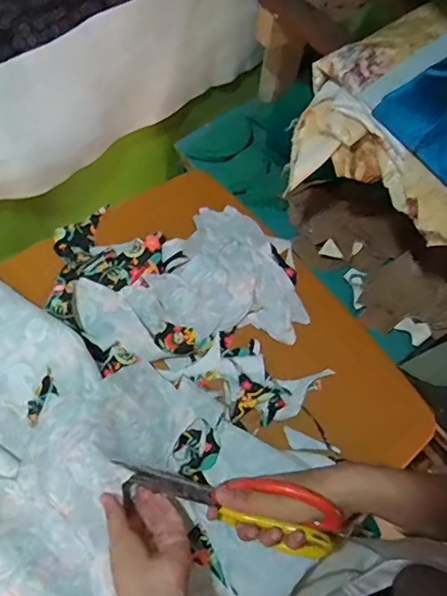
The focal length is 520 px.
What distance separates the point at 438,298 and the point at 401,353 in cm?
9.3

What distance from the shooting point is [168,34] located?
78.0 cm

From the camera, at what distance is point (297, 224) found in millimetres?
806

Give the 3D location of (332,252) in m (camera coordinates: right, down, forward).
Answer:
(0.161, -0.068, 0.778)

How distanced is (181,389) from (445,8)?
2.536 ft

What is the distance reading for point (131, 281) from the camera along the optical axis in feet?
2.05

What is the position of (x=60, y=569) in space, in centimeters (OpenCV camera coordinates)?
(-15.5, 25.8, 49.3)

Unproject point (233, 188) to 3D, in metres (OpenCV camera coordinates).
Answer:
(0.017, -0.179, 0.846)

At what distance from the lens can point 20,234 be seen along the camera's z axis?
0.94 m

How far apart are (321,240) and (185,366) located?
1.047ft

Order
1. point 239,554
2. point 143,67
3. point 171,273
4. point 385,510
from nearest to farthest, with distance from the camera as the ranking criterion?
point 385,510
point 239,554
point 171,273
point 143,67

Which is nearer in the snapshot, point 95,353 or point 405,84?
point 405,84

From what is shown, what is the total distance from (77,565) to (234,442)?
0.19m

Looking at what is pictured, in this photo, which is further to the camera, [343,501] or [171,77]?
[171,77]

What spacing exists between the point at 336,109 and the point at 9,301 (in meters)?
0.43

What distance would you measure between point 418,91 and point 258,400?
366 mm

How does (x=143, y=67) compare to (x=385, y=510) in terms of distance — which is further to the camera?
(x=143, y=67)

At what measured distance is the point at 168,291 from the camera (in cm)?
63.5

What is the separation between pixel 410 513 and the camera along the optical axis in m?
0.41

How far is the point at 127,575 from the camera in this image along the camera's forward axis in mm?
418

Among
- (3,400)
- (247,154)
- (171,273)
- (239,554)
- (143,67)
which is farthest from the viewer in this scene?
(247,154)

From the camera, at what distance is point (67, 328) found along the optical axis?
571 mm

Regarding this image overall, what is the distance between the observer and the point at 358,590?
0.45m
